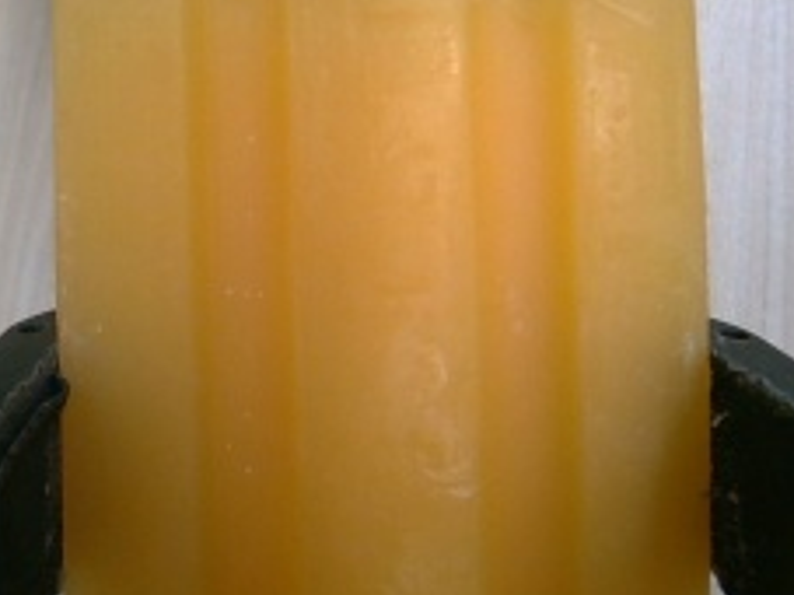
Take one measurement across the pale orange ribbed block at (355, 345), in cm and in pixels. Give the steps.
Real span ≈ 6.7 cm
Opposite edges: (63, 350), (703, 340)
Apparent span = sqrt((703 - 63)^2 + (350 - 340)^2) = 640 px
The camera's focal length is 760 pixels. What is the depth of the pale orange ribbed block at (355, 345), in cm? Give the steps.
Depth = focal length * real span / apparent span = 760 * 6.7 / 640 = 8.0 cm
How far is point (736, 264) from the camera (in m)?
0.179
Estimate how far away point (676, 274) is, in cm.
7.8
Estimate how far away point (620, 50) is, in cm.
7.8
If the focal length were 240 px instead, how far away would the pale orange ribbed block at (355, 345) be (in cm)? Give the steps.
Depth = focal length * real span / apparent span = 240 * 6.7 / 640 = 2.5 cm
